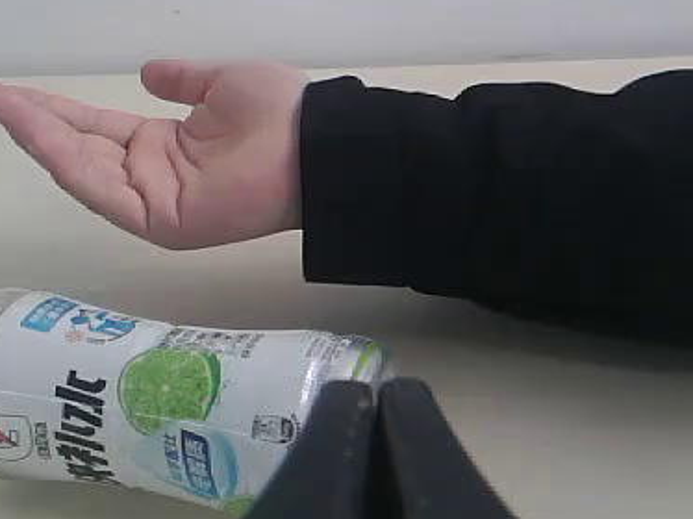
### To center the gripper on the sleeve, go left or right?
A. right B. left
A. right

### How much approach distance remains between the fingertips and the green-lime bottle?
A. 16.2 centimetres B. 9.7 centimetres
A. 16.2 centimetres

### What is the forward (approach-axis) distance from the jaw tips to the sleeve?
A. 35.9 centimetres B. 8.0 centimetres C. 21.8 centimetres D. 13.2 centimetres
C. 21.8 centimetres

